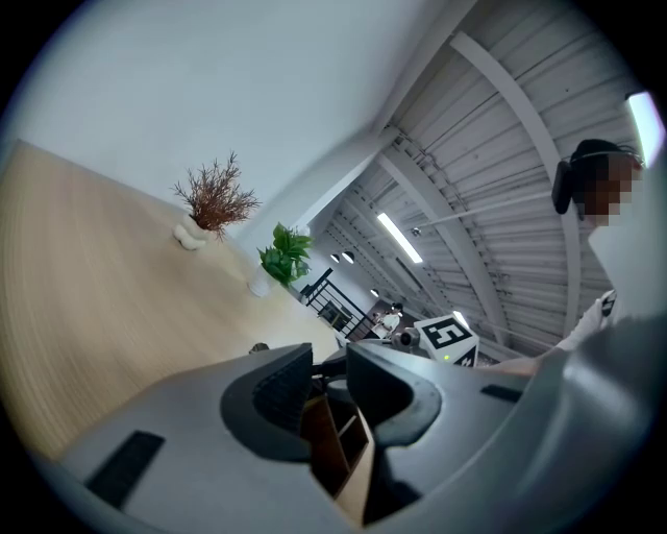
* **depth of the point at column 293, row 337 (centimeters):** 50
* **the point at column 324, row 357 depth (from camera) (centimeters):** 55
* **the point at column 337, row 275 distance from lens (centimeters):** 433
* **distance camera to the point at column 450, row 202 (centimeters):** 185
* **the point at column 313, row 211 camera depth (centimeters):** 161
